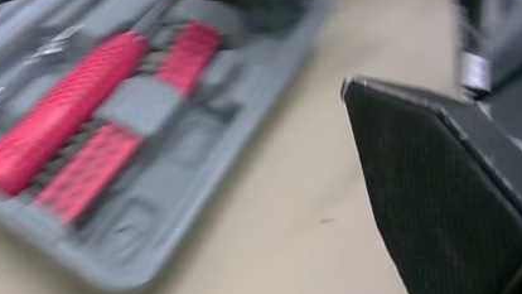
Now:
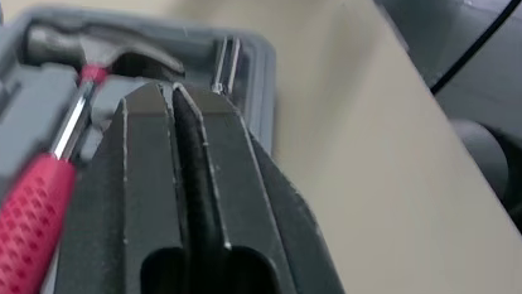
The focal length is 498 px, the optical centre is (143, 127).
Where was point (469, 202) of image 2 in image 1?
hidden
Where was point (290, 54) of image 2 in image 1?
[348, 20]
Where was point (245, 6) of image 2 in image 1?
out of view
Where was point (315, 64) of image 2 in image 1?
[365, 33]
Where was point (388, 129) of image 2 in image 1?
hidden
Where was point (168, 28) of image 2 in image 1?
out of view
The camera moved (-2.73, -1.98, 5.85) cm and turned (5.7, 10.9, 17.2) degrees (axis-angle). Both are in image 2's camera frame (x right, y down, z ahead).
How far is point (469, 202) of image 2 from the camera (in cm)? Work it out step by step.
In image 1: hidden, so can't triangulate
Depth ≈ 16.7 cm
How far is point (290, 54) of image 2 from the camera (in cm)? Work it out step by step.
In image 1: (348, 20)
Lens distortion: small
Corrected for the turn = (348, 20) rotated by (-5.7, -10.9, -17.2) degrees = (212, 36)
Shift in x = 212 - 290 = -78 px
Pixels from centre = 212 - 143 = 69 px
Depth = (focal length × move right - pixels from centre × move ahead) / shift = (498 × (-2.73) - 69 × 5.85) / (-78) = (-1359.54 - 403.65) / (-78) = -1763.19 / (-78) = 22.6 cm
